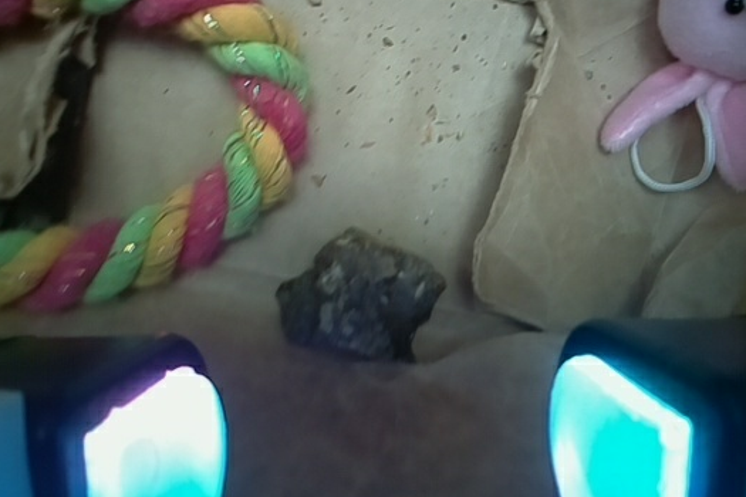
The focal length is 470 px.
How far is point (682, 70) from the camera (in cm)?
12.7
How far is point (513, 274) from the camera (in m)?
0.130
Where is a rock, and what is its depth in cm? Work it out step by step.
Pixel: (360, 304)
Edges: (301, 275), (418, 326)
Size in pixels = √((418 − 301)² + (326 − 275)²) = 128 px
Physical size ≈ 3.2 cm
Depth = focal length × physical size / size in pixels = 470 × 3.2 / 128 = 11.8 cm
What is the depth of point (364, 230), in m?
0.132
